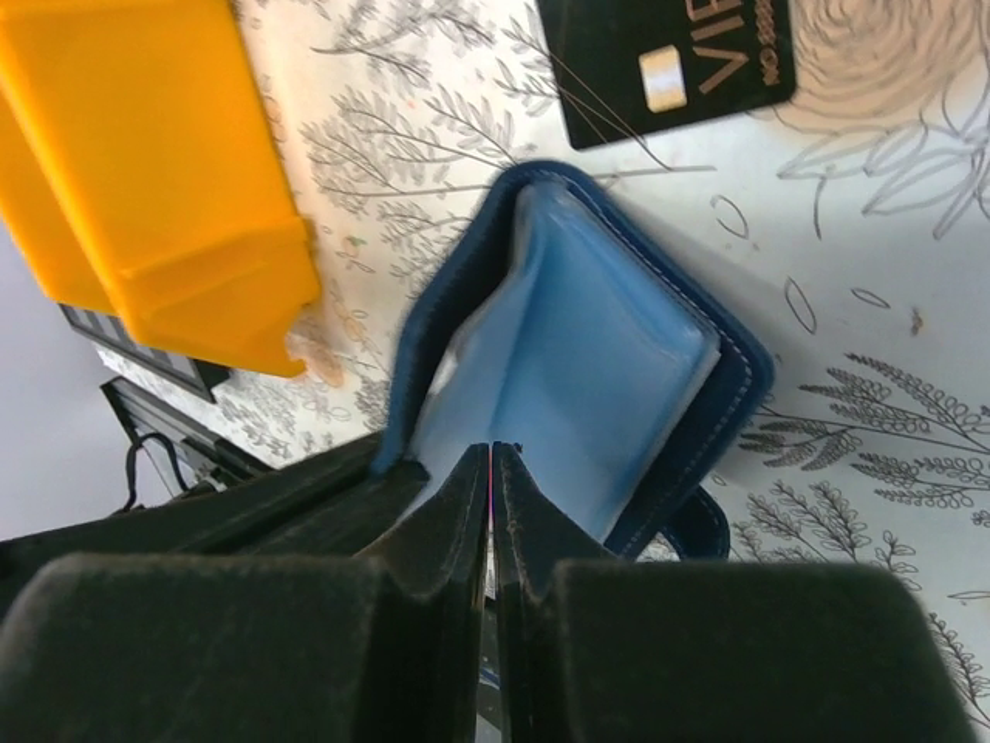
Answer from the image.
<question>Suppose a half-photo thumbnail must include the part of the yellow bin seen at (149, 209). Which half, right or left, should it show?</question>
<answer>left</answer>
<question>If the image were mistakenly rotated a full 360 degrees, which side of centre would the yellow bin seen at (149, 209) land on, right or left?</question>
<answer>left</answer>
